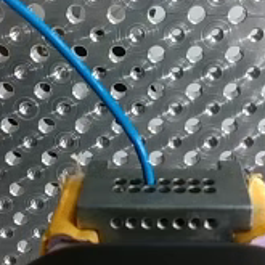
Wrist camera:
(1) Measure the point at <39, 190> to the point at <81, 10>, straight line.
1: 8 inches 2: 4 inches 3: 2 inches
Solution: 2
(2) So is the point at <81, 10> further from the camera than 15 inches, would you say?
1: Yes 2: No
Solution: 2
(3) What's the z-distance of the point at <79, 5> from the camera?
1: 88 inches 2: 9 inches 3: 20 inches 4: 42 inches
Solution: 2
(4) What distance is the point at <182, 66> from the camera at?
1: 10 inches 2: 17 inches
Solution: 1
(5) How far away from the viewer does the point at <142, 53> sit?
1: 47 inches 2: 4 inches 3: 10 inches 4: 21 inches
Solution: 3
